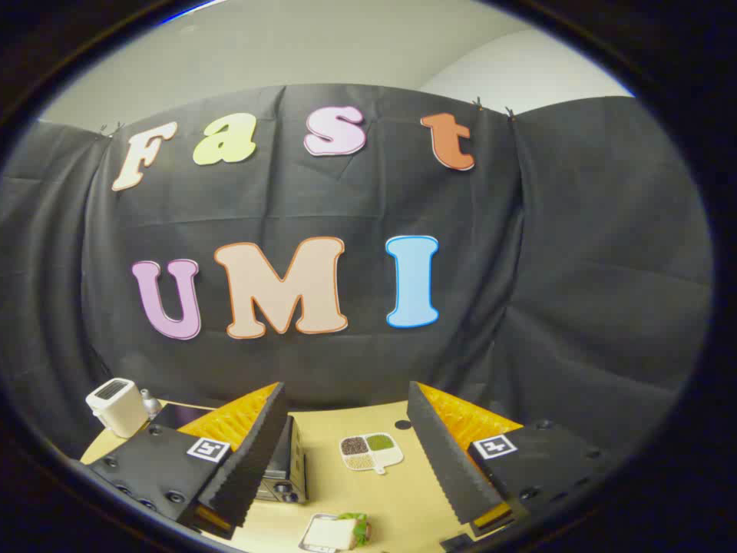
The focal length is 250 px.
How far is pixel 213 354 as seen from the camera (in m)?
0.659

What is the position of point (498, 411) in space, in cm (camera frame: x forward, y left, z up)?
(78.7, -54.7, -62.0)

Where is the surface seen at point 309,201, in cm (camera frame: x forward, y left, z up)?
(67.0, 16.5, 24.5)

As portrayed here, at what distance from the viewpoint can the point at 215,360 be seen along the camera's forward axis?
66.2 centimetres

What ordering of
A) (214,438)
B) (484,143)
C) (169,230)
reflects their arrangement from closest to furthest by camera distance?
(214,438), (169,230), (484,143)

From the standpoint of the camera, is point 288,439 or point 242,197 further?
point 242,197

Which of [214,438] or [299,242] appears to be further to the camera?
[299,242]

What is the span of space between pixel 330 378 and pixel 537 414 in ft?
2.503

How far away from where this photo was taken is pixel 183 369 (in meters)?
0.644

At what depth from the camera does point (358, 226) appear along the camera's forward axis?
0.703m

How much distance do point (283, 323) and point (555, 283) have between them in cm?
86.5

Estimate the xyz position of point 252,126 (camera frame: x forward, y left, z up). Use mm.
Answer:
(607, 358, 562)

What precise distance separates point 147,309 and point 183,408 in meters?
0.426

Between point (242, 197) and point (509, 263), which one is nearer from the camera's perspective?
point (242, 197)

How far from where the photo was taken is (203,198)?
607mm

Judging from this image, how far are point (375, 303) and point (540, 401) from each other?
0.719m

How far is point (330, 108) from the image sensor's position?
64.8 centimetres

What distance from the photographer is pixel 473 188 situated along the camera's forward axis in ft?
2.512

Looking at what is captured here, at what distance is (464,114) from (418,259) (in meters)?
0.704

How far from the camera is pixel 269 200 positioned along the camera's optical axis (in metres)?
0.648

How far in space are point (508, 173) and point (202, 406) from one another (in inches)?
60.27

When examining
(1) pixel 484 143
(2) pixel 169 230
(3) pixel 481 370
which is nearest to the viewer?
(2) pixel 169 230

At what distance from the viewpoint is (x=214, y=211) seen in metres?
0.618
